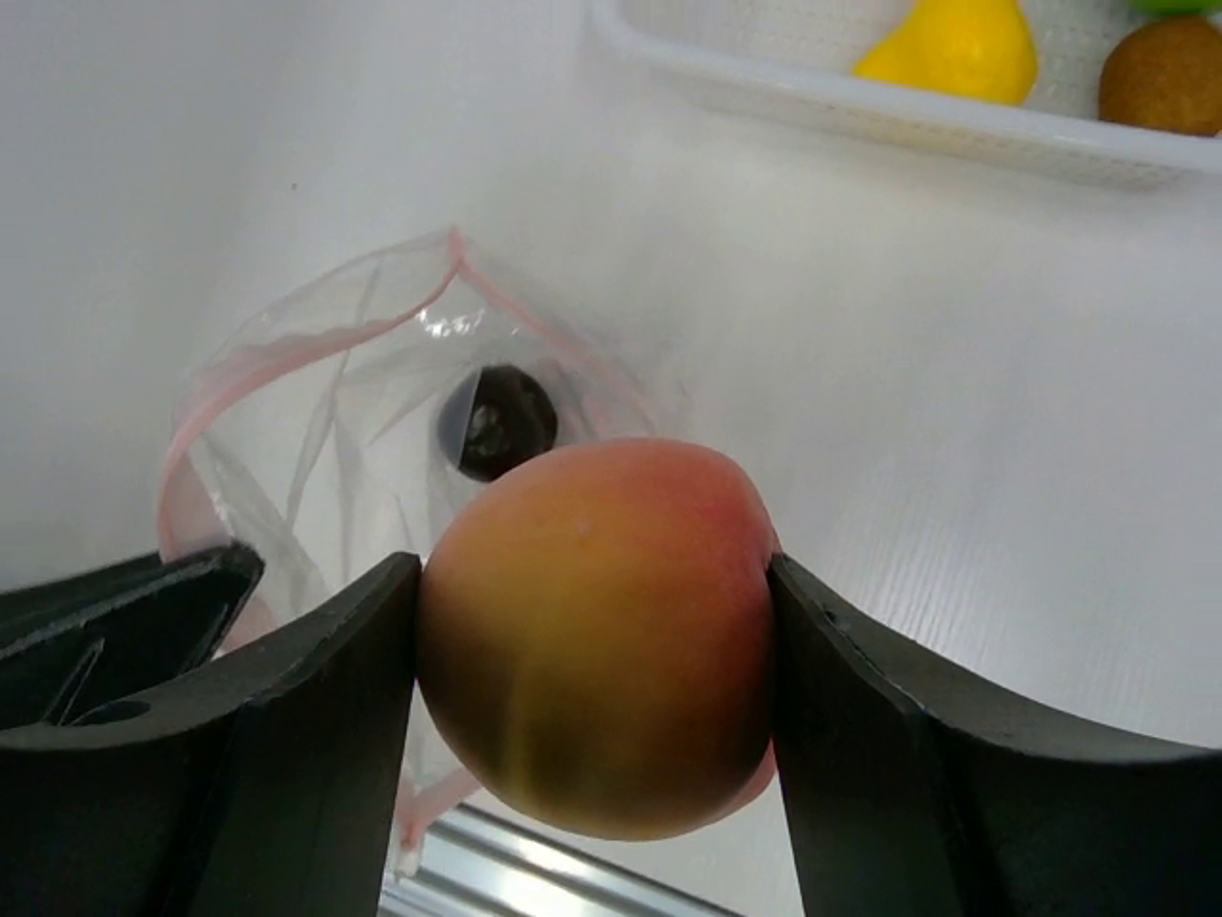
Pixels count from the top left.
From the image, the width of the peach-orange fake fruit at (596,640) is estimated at 6.1cm.
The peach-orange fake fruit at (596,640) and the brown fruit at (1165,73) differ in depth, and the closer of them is the peach-orange fake fruit.
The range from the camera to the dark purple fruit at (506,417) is 41.1cm.
